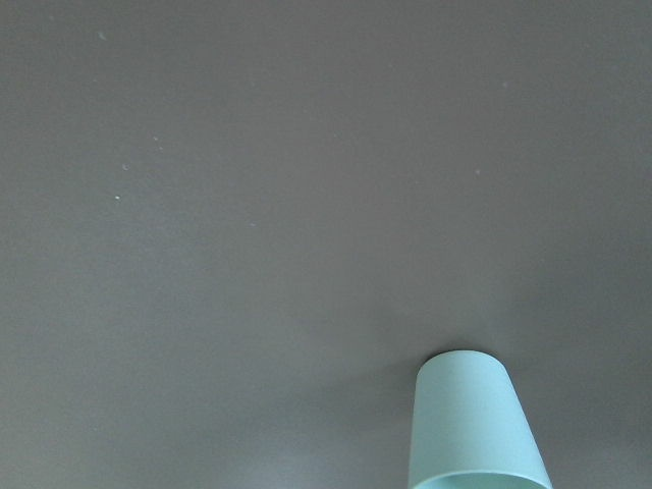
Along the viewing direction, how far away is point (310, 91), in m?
Maybe 0.201 meters.
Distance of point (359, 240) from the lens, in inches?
I'd say 9.8 inches.
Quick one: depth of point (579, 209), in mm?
I'd estimate 227 millimeters.
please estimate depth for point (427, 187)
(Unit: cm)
Maybe 22.6 centimeters.
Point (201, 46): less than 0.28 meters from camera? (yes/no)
Yes
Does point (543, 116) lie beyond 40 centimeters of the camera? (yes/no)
No
